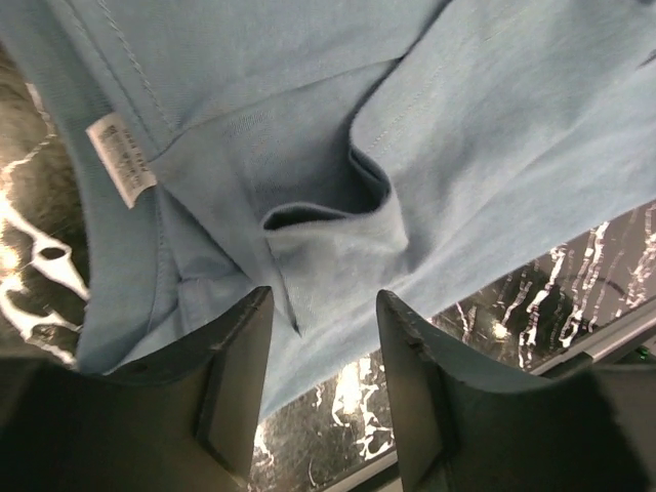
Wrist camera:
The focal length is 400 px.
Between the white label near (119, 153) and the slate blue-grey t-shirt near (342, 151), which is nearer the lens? the white label
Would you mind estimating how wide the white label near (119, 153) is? roughly 0.5 in
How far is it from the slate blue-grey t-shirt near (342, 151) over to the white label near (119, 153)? roughly 3.3 in
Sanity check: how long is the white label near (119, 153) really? roughly 1.0 in
